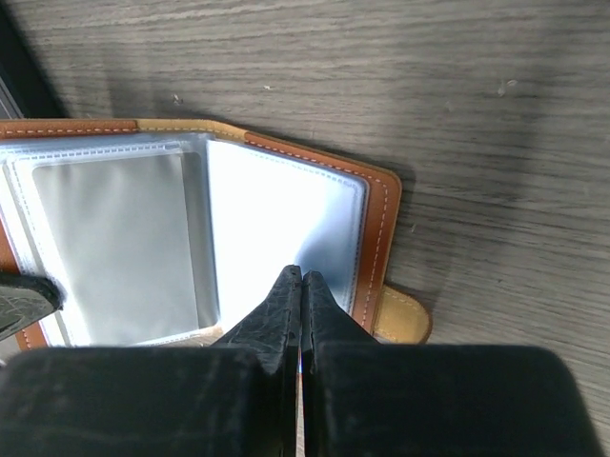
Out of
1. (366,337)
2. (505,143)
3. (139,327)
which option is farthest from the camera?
(139,327)

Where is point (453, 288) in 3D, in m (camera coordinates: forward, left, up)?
(0.130, -0.047, -0.019)

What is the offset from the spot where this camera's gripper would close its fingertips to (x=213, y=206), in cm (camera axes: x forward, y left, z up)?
(1.1, 3.4, 2.6)

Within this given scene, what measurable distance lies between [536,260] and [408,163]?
4.5 cm

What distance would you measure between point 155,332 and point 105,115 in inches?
3.96

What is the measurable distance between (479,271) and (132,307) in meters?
0.13

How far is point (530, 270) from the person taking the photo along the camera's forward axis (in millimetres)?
115

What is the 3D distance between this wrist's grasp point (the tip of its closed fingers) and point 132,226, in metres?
0.07

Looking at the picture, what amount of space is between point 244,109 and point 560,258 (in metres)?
0.11

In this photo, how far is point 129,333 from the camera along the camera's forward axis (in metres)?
0.18

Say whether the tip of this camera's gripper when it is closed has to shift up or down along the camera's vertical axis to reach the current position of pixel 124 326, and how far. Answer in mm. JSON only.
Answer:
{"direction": "down", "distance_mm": 24}

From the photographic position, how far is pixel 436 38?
4.09 inches

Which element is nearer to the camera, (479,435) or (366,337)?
(479,435)

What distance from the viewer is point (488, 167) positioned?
110 mm

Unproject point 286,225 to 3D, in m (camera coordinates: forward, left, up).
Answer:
(0.146, 0.006, 0.001)

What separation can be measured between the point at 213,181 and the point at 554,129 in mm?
111

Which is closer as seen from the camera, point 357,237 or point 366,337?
point 366,337

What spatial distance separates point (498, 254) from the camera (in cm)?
11.8

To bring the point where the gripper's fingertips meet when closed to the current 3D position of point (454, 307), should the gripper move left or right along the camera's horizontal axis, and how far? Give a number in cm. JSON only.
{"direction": "right", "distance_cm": 4.9}

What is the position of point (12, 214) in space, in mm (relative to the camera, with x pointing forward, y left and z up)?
(144, 102, 5)

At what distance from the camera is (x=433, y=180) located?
0.12 meters

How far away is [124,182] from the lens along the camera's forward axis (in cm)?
14.7

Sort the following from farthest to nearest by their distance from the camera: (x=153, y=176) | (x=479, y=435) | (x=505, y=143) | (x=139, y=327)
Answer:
(x=139, y=327), (x=153, y=176), (x=505, y=143), (x=479, y=435)

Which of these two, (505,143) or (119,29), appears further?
(119,29)

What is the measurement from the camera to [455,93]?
107 millimetres

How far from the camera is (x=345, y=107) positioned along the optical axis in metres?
0.12

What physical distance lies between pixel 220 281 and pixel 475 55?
0.414 ft
